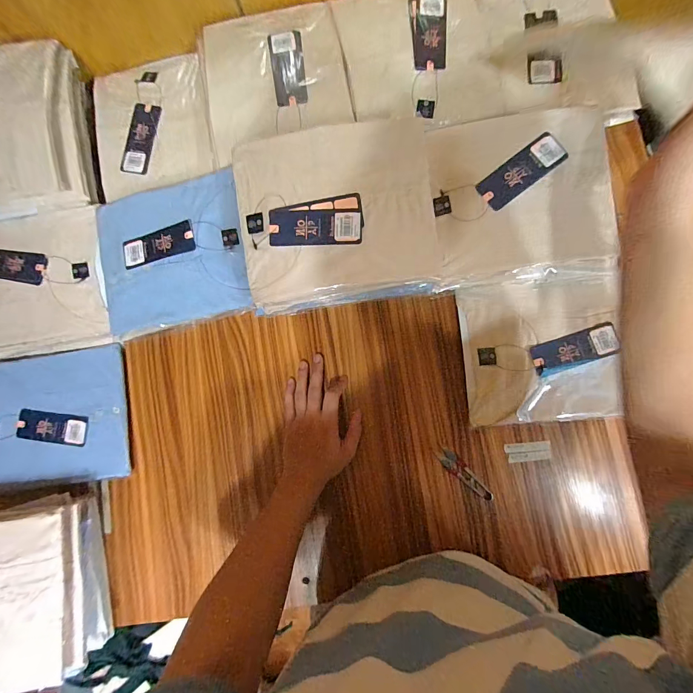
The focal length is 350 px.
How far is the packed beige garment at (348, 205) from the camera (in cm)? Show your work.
Opposite edges: (241, 232), (433, 205)
Physical size ≈ 25.4 cm
Size in the image = √((433 − 241)² + (232 − 205)²) = 194 px
Depth = focal length × physical size ÷ size in the image = 350 × 25.4 ÷ 194 = 45.8 cm
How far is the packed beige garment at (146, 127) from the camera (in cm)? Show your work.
Opposite edges: (141, 65), (165, 186)
Physical size ≈ 20.6 cm
Size in the image = √((165 − 141)² + (186 − 65)²) = 123 px
Depth = focal length × physical size ÷ size in the image = 350 × 20.6 ÷ 123 = 58.6 cm
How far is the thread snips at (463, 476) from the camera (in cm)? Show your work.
Opposite edges: (440, 450), (489, 501)
Physical size ≈ 10.4 cm
Size in the image = √((489 − 440)² + (501 − 450)²) = 71 px
Depth = focal length × physical size ÷ size in the image = 350 × 10.4 ÷ 71 = 51.3 cm
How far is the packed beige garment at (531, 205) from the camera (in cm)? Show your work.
Opposite edges: (434, 207), (611, 186)
Physical size ≈ 24.4 cm
Size in the image = √((611 − 434)² + (207 − 186)²) = 178 px
Depth = focal length × physical size ÷ size in the image = 350 × 24.4 ÷ 178 = 48.0 cm
